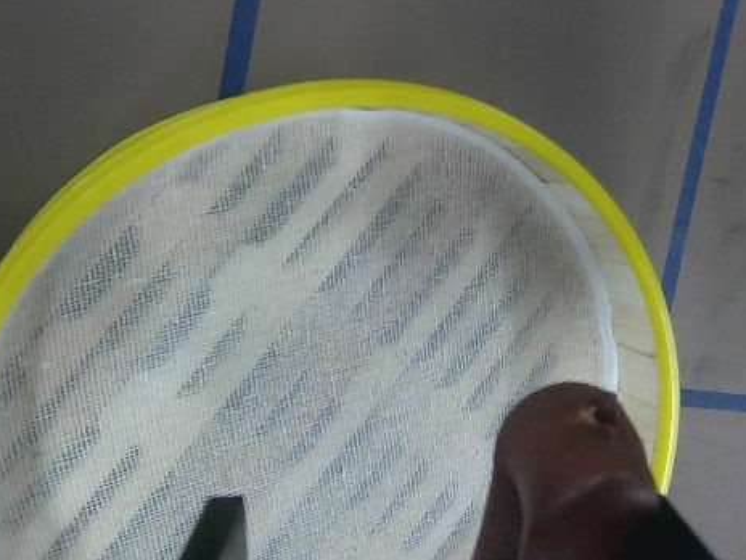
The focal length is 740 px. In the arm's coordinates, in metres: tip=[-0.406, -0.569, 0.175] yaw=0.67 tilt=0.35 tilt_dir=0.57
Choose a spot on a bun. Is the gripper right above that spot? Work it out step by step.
Bun: pixel (563, 502)
Spot straight below the gripper: (321, 398)
Error right in the image ≈ 0.010 m
Error up in the image ≈ 0.018 m, after correcting for the viewing angle (in raw pixels, the point is below the landing spot)
Image right, in the arm's axes = (cos(yaw), sin(yaw)) = (cos(0.67), sin(0.67)) = (0.784, 0.621)
Image up, in the arm's axes = (-sin(yaw), cos(yaw)) = (-0.621, 0.784)
Move = error right × image right + error up × image up = 0.010 × (0.784, 0.621) + 0.018 × (-0.621, 0.784) = (-0.003, 0.020) m
New position = tip + move = (-0.406, -0.569) + (-0.003, 0.020) = (-0.409, -0.549) m
Distance to move = √((-0.003)² + 0.020²) = 0.02022 m
Lined up (within 0.02 m)? 0.02022 ≥ 0.02, so no
